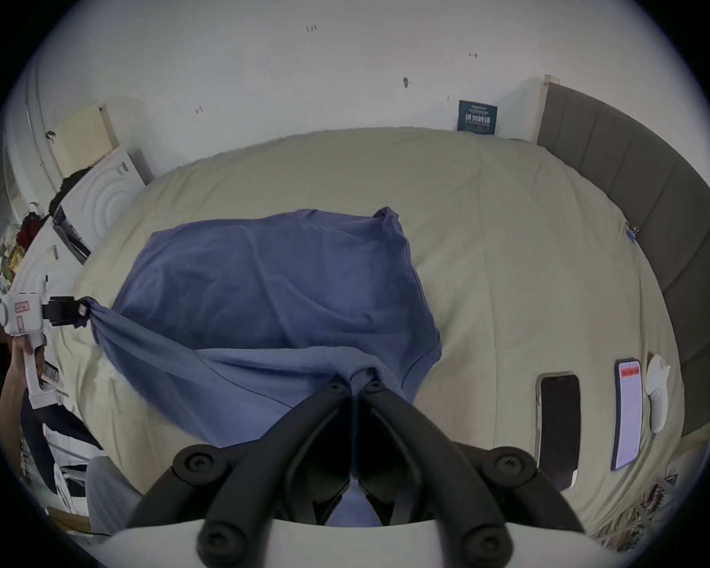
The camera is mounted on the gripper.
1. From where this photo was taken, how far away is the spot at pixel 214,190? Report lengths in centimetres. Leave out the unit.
51.8
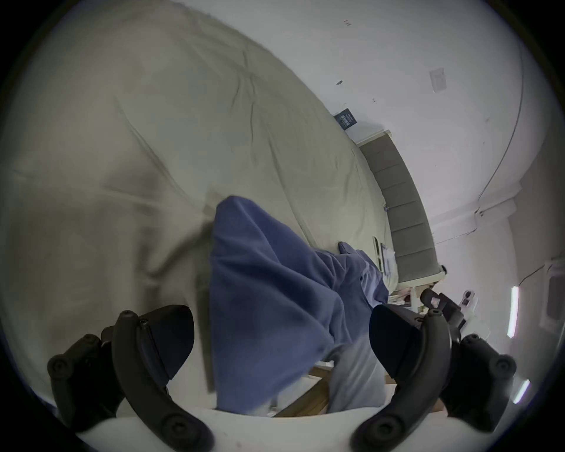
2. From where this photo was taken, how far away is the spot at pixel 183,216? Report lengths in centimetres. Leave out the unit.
9.6
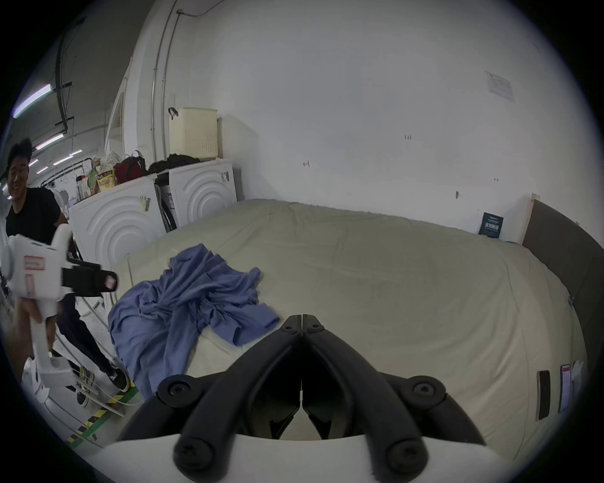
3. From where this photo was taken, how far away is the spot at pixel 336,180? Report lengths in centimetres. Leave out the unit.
109.6
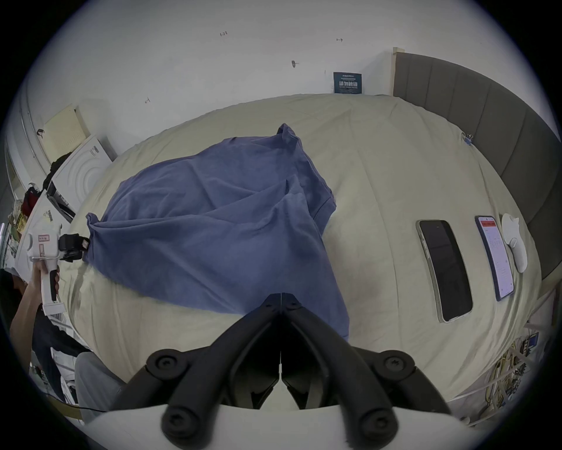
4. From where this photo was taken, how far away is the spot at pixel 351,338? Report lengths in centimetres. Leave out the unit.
13.0
